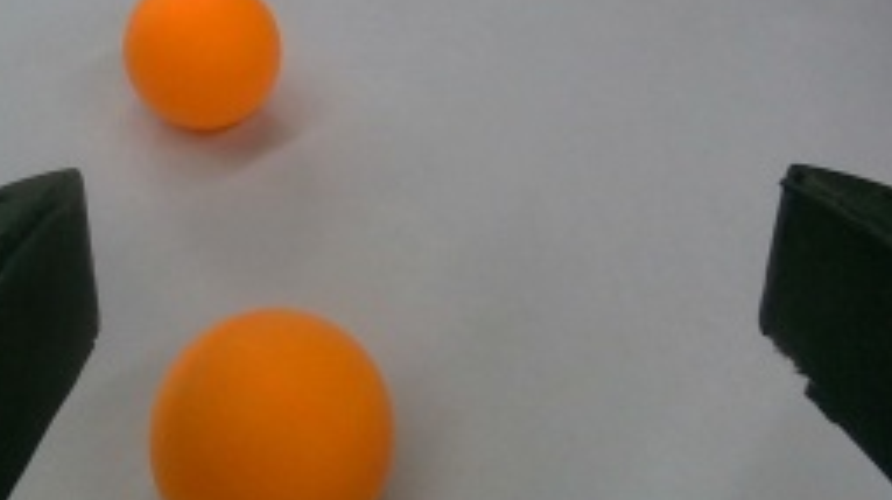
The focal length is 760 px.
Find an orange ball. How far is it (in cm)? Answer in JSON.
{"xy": [274, 414], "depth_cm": 11.2}
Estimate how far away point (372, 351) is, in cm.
16.3
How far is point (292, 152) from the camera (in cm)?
20.4
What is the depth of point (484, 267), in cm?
18.2
